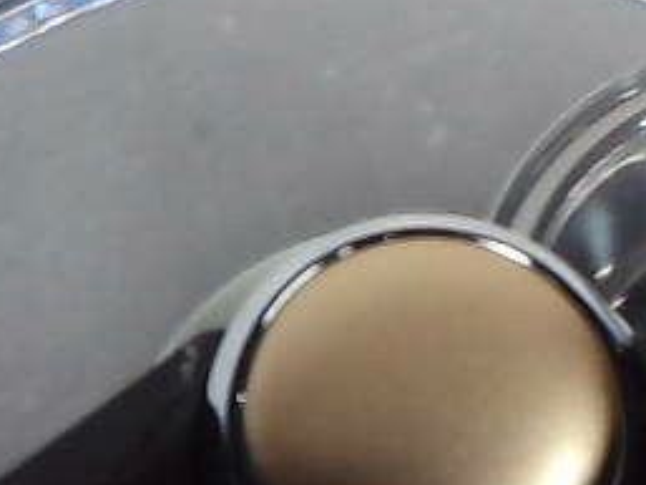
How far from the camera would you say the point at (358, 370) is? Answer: 106 millimetres
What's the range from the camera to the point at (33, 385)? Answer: 532 millimetres
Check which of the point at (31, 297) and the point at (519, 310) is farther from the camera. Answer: the point at (31, 297)
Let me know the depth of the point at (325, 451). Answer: 103 millimetres
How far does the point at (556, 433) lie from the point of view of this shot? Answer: 102 millimetres
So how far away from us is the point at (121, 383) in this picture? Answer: 535 millimetres
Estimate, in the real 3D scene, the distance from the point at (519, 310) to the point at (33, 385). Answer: 453 millimetres
